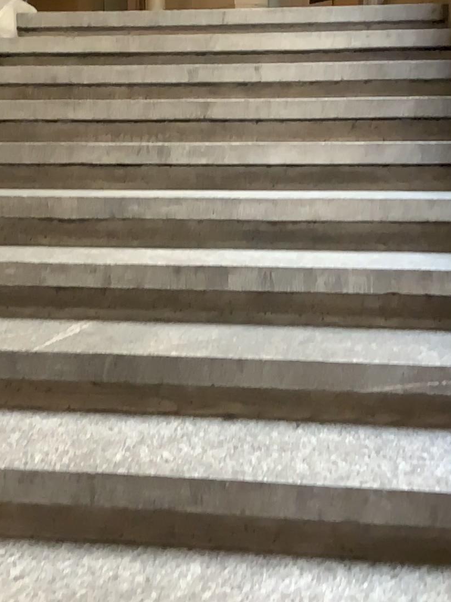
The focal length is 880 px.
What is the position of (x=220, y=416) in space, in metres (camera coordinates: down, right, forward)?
(0.25, -0.01, 1.91)

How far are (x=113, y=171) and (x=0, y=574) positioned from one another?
1648 mm

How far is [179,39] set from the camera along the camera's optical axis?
12.4ft

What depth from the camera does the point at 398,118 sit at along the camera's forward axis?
3.15m

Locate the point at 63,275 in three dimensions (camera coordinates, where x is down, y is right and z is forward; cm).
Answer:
(-7, -43, 229)

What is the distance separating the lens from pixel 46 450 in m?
1.73

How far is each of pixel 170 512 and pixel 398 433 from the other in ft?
1.69

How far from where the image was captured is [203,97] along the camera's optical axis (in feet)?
11.0

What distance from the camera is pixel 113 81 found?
138 inches

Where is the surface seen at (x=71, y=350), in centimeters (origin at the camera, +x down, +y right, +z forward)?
(11, -34, 196)

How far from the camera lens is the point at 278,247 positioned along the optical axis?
2418 millimetres

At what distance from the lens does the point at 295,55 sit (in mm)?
3633

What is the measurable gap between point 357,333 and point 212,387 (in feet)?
1.24

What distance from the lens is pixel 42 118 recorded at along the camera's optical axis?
325 centimetres

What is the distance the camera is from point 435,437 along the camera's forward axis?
5.99ft

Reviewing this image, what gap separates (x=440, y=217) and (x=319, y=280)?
0.44 meters
